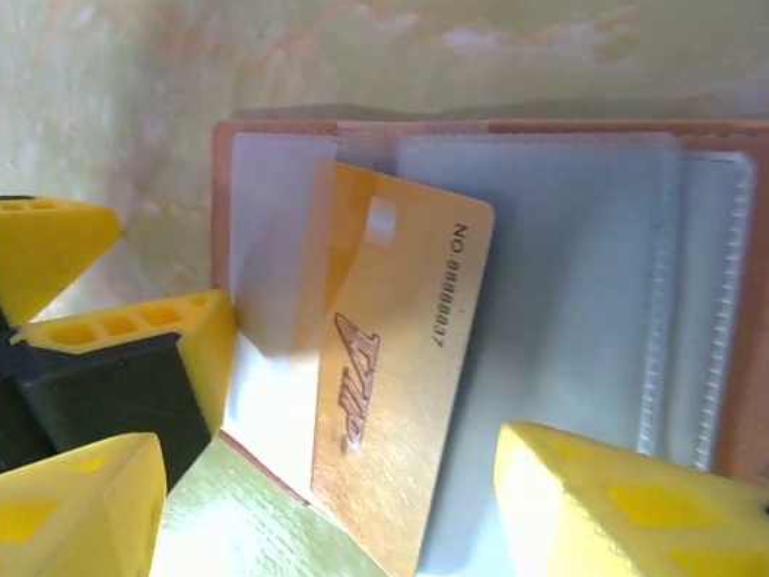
Taking max over x of the image's centre point and the wallet, which would be picked, the object or the centre?
The object
Turn this photo 90° to the right: does the wallet end up below or above the gold credit card at (x=396, y=251)?
Below
